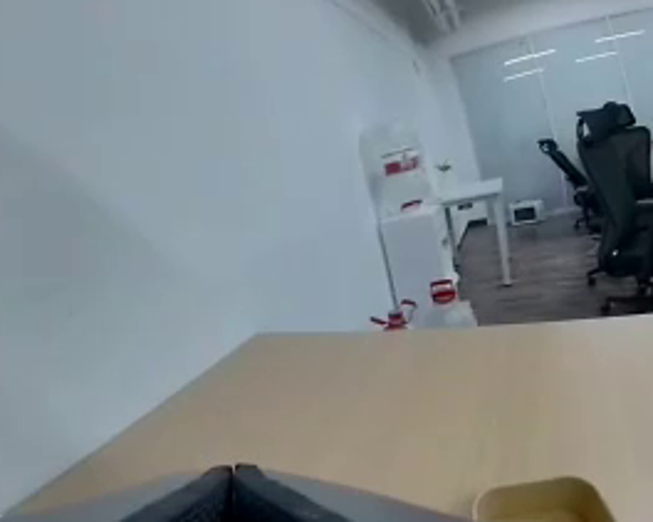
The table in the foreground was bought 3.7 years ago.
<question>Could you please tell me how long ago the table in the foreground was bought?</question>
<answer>The table in the foreground was bought 3.7 years ago.</answer>
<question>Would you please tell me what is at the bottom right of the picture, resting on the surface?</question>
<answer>A small tan container</answer>
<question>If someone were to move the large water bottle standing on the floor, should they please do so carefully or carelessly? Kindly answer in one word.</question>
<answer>Carefully</answer>
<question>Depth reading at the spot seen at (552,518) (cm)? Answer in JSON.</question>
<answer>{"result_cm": 28}</answer>
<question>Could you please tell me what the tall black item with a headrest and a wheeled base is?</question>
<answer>It is an office chair.</answer>
